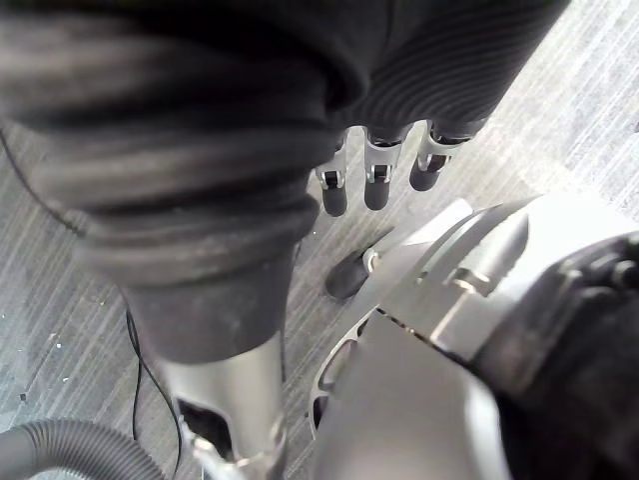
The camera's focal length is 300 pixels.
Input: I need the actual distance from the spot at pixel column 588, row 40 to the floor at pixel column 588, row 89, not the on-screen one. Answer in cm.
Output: Somewhere around 8.4 cm.
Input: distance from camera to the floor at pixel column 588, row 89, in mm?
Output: I'd say 524 mm.
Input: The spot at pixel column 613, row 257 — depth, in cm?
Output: The spot at pixel column 613, row 257 sits about 10.2 cm away.
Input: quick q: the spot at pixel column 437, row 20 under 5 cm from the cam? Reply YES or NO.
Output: NO
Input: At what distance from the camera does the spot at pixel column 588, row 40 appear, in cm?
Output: Roughly 51.4 cm from the viewpoint.
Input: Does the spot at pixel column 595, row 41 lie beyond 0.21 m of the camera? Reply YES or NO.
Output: YES
